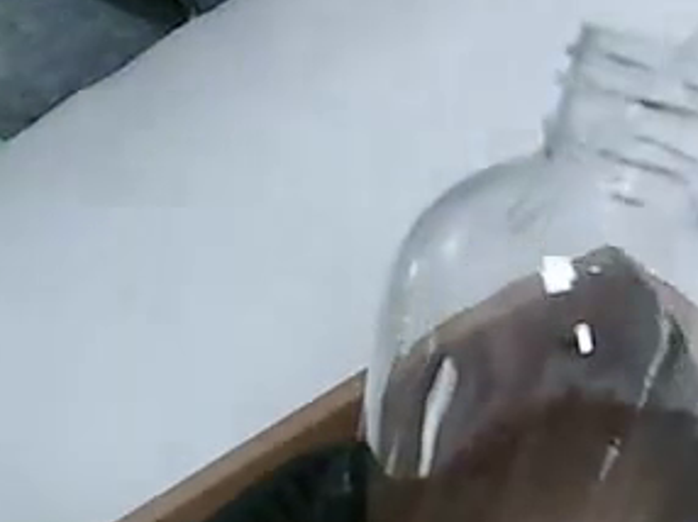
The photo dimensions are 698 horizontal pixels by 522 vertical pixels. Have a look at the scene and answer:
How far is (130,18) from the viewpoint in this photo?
401mm

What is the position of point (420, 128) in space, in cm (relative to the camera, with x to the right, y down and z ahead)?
(1.8, -3.3, 27.6)

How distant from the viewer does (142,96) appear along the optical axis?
1.163 ft

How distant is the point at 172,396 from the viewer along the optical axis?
0.986 ft

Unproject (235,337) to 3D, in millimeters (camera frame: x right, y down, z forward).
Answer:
(-29, 20, 293)

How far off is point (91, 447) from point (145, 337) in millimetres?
33

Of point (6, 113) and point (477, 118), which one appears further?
point (6, 113)

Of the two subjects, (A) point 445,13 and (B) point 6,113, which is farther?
(B) point 6,113

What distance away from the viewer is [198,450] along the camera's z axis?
0.942ft

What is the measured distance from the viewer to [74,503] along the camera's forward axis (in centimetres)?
31.0

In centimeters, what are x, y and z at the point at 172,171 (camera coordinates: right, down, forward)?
(-5.0, -2.6, 33.3)

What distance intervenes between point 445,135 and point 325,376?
6.6 cm

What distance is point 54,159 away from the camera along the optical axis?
0.373 meters

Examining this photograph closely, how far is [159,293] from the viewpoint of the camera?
1.044ft

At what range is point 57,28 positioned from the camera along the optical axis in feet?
1.284

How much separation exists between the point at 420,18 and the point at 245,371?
0.102 m

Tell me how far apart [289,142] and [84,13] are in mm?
125

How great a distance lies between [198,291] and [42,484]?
0.231ft

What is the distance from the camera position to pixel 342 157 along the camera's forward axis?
0.290 metres

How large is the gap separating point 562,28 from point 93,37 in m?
0.195
